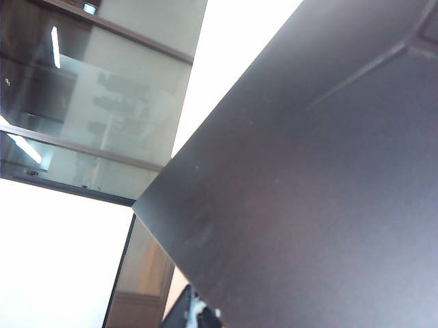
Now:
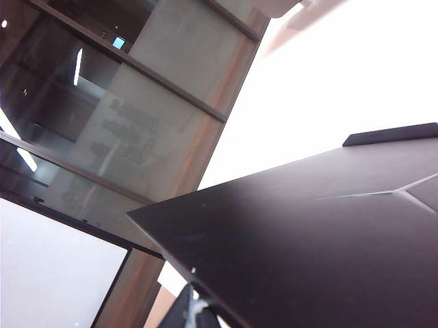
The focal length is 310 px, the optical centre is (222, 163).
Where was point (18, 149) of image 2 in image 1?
[16, 140]
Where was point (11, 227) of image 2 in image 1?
[16, 207]
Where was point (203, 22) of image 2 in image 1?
out of view
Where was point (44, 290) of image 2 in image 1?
[63, 261]
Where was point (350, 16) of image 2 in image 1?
out of view
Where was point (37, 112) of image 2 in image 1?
[26, 100]
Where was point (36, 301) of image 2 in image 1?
[57, 273]
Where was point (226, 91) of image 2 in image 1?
hidden
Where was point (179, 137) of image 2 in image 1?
[174, 101]
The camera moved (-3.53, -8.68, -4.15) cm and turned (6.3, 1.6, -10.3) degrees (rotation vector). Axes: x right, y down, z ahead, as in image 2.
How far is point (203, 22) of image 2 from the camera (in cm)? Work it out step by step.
Match in image 1: out of view, so can't triangulate
Depth ≈ 280.7 cm
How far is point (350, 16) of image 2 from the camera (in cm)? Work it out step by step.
Match in image 1: out of view, so can't triangulate
Depth ≈ 52.9 cm
